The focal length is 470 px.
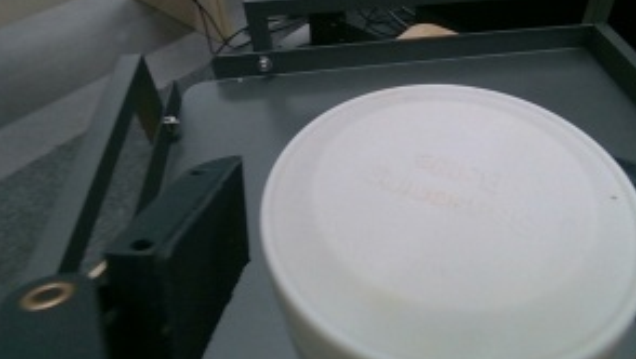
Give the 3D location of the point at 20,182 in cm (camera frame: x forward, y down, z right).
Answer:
(131.2, 0.6, -77.6)

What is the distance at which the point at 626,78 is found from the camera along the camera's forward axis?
280 mm

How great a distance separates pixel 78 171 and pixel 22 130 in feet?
4.814

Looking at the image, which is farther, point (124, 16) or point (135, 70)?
point (124, 16)

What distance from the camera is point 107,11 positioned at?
6.307 ft

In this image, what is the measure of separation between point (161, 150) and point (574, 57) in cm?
28.2

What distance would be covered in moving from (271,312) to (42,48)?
1.880m

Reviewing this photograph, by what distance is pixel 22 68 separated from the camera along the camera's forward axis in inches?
65.78

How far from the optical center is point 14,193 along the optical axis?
1.290 metres

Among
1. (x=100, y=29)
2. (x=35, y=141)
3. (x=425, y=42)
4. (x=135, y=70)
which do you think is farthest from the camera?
(x=100, y=29)

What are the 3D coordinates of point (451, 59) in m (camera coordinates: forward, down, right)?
(0.321, -0.085, 0.094)

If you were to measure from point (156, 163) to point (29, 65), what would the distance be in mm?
1712

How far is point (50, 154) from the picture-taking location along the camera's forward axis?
4.544ft

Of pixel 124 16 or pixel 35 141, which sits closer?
pixel 35 141

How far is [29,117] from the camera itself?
1.492 m

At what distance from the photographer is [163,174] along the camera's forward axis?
27.3cm

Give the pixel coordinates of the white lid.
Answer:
[457, 221]

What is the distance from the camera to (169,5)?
183.9 centimetres
